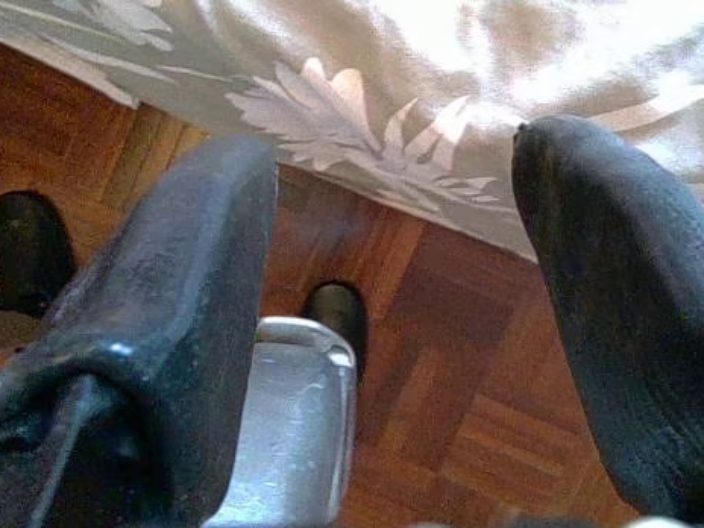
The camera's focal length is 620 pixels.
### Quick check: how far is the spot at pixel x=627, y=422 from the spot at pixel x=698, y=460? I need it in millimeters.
9

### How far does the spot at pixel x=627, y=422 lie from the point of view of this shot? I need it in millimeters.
67

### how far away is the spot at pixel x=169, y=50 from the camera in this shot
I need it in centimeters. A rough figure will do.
31

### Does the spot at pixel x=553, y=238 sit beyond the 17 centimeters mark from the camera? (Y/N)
N.

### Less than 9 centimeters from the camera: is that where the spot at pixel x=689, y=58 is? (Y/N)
N.

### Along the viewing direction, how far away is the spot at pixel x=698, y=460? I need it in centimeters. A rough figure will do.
6

